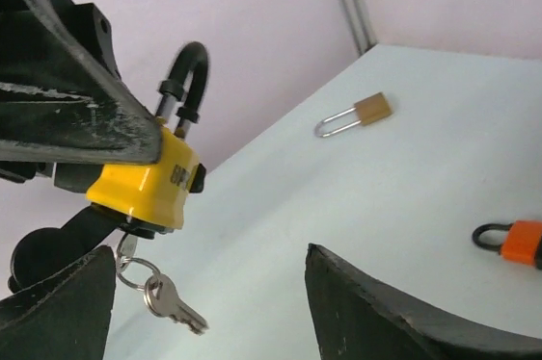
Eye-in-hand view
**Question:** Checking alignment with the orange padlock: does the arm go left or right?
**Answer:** right

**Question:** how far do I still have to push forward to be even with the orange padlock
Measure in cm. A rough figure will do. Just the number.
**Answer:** 11

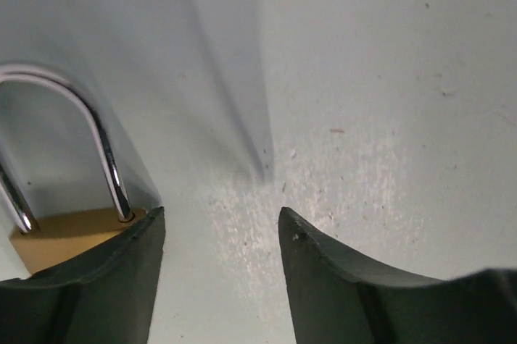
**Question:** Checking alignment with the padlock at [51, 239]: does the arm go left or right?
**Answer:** left

